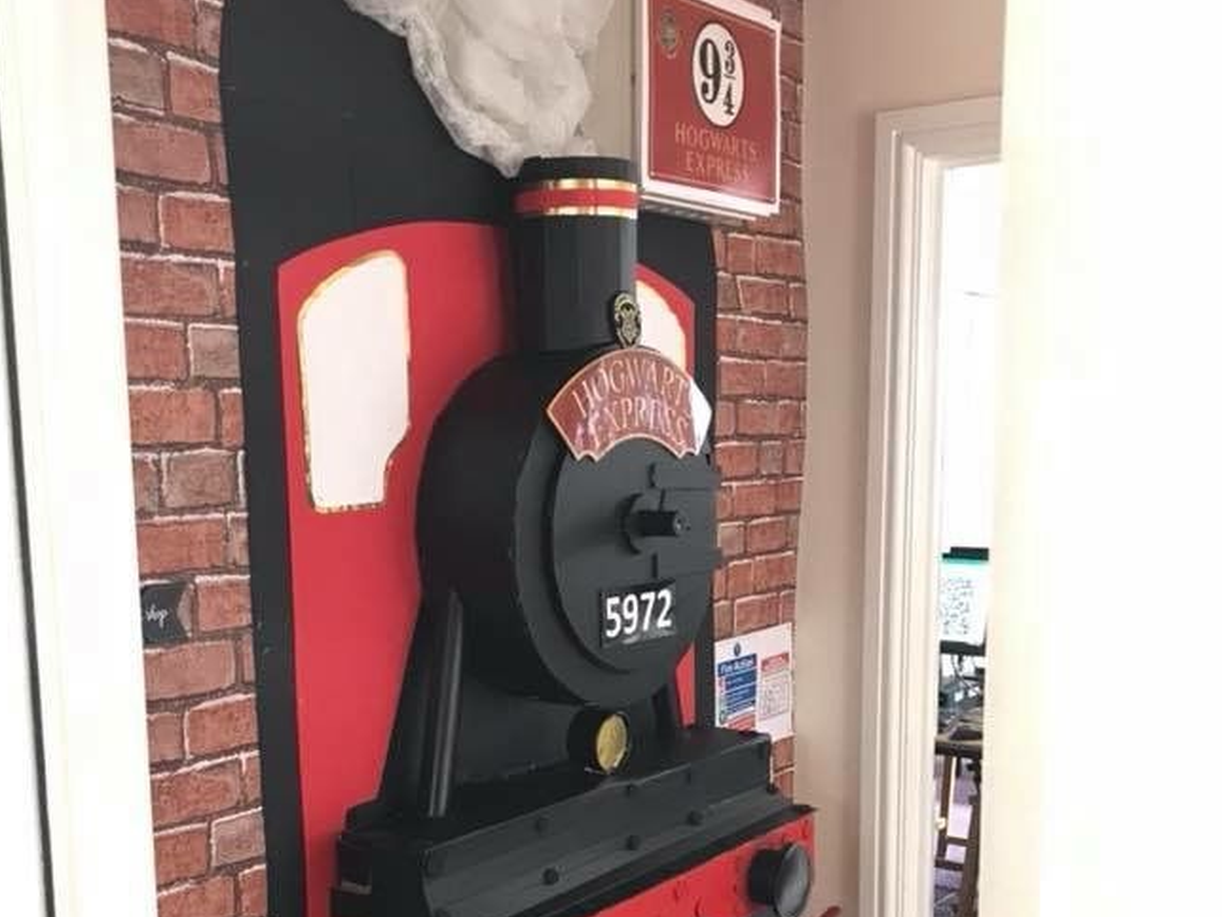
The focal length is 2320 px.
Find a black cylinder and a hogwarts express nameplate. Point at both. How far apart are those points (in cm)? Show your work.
Black cylinder: at (572, 249), depth: about 291.5 cm
Hogwarts express nameplate: at (630, 405), depth: about 294.9 cm
Offset across the image: about 20.6 cm
Depth offset = 294.9 - 291.5 = 3.4 cm
Total distance = sqrt(offset across the image^2 + depth offset^2) = sqrt(20.6^2 + 3.4^2) = 20.9 cm
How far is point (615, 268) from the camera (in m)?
2.946
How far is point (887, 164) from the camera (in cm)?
356.7
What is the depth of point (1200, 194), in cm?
159.7
